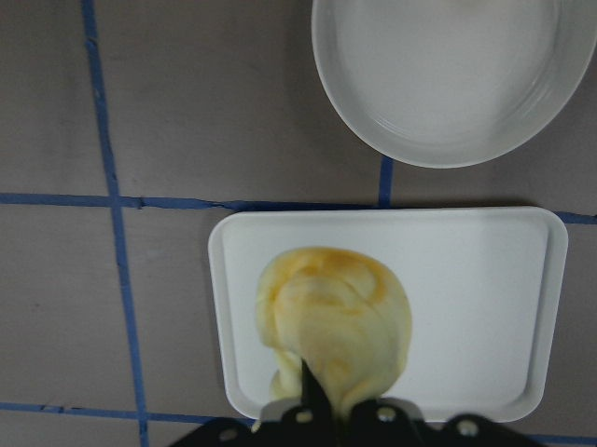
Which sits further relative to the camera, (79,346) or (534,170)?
(79,346)

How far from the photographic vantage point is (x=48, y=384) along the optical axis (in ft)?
1.493

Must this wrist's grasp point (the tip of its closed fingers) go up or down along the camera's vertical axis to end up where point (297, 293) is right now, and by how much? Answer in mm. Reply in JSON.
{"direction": "up", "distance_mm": 35}

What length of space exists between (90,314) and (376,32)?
0.364 m

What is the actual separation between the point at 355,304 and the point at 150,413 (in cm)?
40.8

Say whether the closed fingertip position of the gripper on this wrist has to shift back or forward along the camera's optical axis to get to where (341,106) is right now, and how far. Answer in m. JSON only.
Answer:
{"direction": "forward", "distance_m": 0.165}

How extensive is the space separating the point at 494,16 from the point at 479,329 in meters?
0.265

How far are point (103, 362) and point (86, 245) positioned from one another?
0.129m

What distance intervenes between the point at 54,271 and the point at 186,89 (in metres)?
0.217

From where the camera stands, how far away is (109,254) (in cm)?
40.2

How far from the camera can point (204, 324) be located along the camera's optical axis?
420mm

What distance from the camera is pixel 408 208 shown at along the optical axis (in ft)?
1.217

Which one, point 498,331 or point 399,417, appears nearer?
point 399,417

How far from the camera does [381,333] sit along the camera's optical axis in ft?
0.437

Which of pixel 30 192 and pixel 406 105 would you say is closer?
pixel 406 105

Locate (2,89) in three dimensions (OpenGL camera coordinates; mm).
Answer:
(-249, 112, -360)

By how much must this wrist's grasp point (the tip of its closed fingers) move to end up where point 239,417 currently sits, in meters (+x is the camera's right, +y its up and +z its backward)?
(-0.076, -0.145, -0.293)

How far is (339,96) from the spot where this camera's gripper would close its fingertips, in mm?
226

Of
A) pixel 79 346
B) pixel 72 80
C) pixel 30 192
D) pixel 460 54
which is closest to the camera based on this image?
pixel 460 54

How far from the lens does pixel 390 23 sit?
0.323 meters

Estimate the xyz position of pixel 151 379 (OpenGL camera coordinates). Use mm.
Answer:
(-153, -160, -445)

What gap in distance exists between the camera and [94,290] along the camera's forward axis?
41.5cm

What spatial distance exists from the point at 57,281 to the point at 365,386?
0.381 m

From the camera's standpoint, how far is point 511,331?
15.76 inches

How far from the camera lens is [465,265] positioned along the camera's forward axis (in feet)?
1.255

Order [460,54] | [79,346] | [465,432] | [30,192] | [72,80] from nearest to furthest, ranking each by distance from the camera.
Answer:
[465,432]
[460,54]
[72,80]
[30,192]
[79,346]

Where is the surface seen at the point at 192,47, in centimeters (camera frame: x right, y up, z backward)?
(-8.5, 13.9, -34.0)
